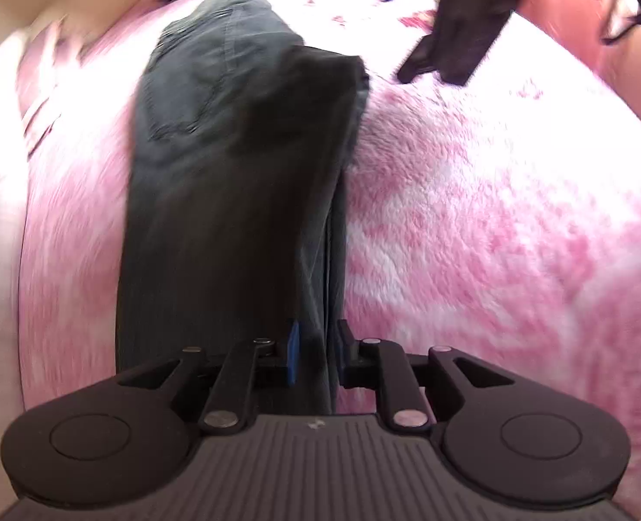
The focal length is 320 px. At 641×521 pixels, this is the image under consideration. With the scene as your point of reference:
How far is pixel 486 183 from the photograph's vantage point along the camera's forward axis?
0.598 ft

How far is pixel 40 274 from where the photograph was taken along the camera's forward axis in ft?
1.17

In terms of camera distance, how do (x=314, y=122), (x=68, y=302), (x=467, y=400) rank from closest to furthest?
(x=467, y=400) < (x=314, y=122) < (x=68, y=302)

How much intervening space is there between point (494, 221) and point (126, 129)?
46.0 centimetres

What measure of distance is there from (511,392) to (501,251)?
0.408 feet

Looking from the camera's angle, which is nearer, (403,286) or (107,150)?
(403,286)

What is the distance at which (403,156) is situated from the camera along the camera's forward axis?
0.673 feet

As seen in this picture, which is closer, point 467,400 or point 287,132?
point 467,400

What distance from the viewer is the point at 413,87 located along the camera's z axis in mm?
218

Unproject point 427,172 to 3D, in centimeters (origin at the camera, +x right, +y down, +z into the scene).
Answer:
(6.9, -5.8, 19.7)

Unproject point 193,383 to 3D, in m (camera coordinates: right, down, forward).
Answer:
(-0.036, 0.035, 0.082)

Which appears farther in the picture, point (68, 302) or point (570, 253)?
point (68, 302)

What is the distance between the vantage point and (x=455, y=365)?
8.7 centimetres

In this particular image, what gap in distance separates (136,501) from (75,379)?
1.137 ft

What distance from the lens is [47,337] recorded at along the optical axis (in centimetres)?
30.6

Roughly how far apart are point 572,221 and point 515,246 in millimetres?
49

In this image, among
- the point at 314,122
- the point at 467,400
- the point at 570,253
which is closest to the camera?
the point at 467,400

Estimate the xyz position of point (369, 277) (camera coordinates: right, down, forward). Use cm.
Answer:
(3.0, 1.0, 19.3)

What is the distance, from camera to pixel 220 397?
71 mm

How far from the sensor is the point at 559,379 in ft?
0.45

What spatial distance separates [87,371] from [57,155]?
482 millimetres

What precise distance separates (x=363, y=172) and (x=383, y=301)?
0.09 metres

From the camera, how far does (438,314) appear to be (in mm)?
173
